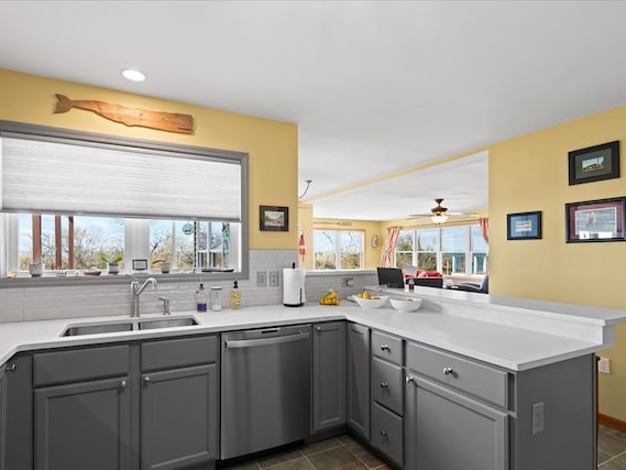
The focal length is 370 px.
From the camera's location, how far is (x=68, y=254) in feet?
8.48

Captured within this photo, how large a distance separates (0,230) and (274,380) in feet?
6.46

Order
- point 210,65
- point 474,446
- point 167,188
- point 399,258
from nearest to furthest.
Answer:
point 474,446 → point 210,65 → point 167,188 → point 399,258

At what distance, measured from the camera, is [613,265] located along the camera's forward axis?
299cm

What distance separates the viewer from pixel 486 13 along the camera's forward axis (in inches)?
70.4

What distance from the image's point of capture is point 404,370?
2108 mm

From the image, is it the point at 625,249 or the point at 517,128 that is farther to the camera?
the point at 517,128

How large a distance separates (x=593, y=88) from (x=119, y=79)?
326 centimetres

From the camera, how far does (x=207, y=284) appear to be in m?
2.86

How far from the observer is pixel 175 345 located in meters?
2.09

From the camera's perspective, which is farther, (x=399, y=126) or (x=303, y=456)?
(x=399, y=126)

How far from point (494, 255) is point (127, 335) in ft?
11.8

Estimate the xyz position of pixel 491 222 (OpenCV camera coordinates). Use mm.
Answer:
(1935, -132, 4073)

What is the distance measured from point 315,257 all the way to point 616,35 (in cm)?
971

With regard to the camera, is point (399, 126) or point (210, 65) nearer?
point (210, 65)

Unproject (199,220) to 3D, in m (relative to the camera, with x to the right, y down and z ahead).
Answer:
(-0.90, -0.11, 2.89)

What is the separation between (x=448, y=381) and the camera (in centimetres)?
183

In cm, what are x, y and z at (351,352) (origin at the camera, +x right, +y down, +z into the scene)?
(26, 82, 257)

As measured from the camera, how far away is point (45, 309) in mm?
2343

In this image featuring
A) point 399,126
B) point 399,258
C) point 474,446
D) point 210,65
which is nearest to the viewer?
point 474,446

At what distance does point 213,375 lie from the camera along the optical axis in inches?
86.0

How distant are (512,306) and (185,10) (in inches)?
93.0

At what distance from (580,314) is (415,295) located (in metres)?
1.13
